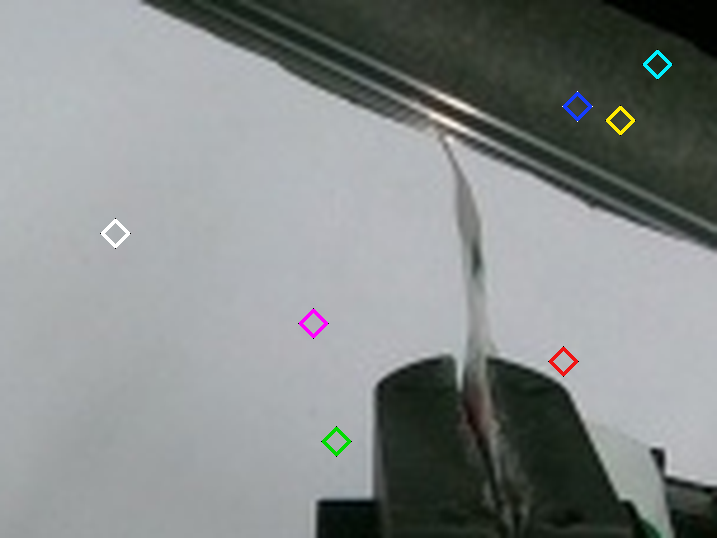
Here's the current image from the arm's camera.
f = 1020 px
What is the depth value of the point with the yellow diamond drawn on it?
155.6 centimeters
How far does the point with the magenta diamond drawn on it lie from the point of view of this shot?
35.3 centimeters
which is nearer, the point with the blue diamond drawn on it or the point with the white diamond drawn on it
The point with the white diamond drawn on it
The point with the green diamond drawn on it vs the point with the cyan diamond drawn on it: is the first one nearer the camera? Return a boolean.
True
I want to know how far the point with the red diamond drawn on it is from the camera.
36.1 centimeters
